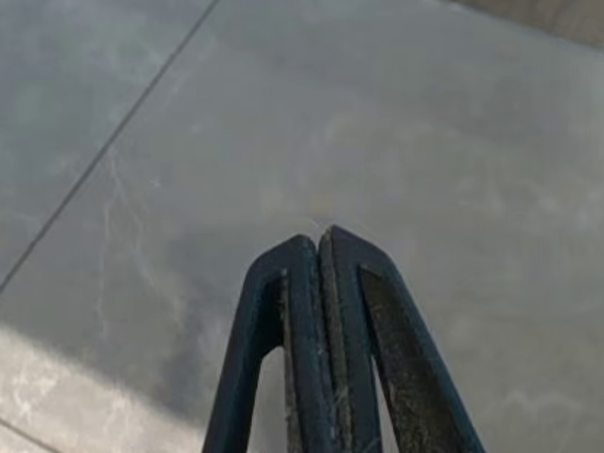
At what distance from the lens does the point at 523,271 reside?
811mm

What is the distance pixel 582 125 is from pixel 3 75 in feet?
1.87

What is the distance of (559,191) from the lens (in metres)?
0.85

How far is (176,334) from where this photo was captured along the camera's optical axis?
0.80 meters

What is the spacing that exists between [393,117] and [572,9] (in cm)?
22.2

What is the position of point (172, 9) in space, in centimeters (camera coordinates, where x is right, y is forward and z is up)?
(-13.6, 99.8, 22.5)

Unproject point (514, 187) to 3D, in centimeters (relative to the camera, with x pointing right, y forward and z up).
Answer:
(18.9, 85.8, 3.3)

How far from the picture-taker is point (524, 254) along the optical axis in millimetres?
820

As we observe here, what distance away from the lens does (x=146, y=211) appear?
0.87 m

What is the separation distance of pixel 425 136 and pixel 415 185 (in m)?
0.06

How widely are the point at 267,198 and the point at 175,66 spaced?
188mm

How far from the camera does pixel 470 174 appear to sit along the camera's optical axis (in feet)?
2.85

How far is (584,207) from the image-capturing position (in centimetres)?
84.2

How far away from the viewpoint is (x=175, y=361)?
78.5 cm

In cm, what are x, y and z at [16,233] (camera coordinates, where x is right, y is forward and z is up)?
(-26.5, 85.9, -0.8)

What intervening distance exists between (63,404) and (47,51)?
1.288 ft

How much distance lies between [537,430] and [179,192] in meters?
0.38

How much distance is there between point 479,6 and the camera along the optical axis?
979 mm
